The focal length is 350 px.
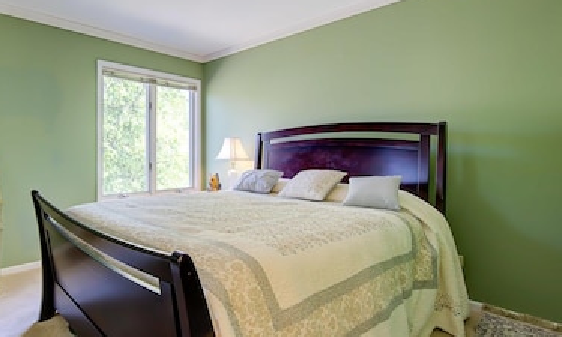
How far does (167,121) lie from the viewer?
4.72 meters

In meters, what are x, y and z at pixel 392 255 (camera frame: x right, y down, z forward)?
(0.59, 0.50, 2.14)

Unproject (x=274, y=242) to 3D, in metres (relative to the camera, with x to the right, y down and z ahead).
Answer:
(-0.05, 0.33, 1.57)

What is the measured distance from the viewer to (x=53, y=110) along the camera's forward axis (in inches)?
133

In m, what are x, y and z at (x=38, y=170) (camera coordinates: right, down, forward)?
(-2.58, 0.01, 3.25)

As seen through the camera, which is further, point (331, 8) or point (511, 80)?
point (331, 8)

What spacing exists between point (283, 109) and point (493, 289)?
8.61ft

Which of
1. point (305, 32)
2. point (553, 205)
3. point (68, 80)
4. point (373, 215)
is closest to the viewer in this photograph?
point (373, 215)

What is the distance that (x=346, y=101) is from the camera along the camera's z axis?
12.8 feet

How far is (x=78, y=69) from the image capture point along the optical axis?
3.62 m

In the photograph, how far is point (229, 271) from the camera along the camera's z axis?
4.02 feet

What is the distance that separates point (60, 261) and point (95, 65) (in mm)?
2680

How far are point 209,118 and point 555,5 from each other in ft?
11.7

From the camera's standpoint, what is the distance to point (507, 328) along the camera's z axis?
283 centimetres

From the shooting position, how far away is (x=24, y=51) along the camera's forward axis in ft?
10.4

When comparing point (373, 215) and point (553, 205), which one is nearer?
point (373, 215)

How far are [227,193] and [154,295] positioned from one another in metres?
2.16

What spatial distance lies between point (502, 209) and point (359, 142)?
1.19 m

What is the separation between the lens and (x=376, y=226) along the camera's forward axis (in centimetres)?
223

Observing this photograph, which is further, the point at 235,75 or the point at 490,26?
the point at 235,75

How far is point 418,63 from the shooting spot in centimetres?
353

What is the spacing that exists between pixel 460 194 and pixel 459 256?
525 mm

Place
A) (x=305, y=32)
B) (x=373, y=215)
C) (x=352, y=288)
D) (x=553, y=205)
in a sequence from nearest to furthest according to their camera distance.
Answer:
(x=352, y=288), (x=373, y=215), (x=553, y=205), (x=305, y=32)
